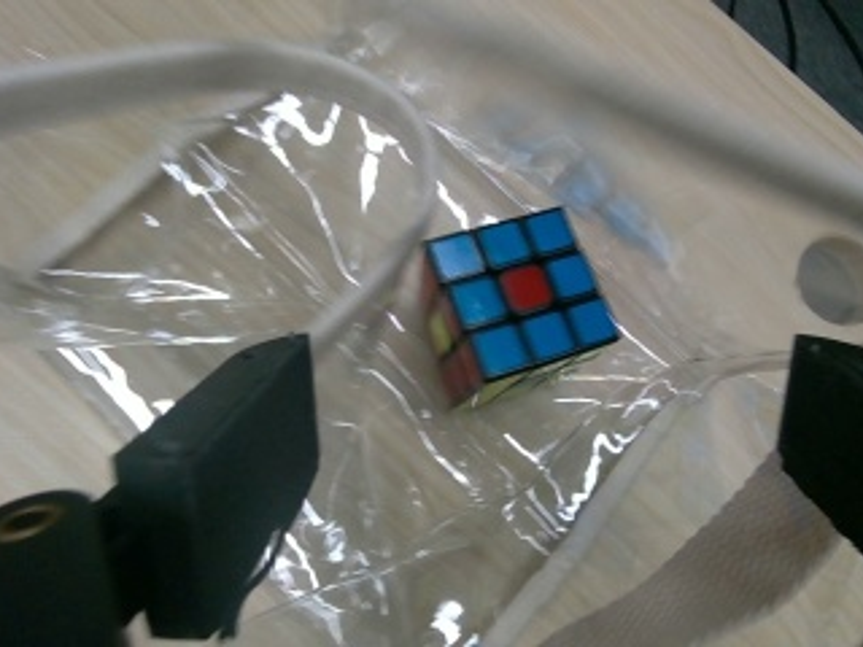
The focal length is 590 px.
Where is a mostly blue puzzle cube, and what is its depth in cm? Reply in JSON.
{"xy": [521, 305], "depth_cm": 21.4}
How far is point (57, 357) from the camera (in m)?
0.235
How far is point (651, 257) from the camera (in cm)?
29.0
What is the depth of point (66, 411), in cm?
23.1
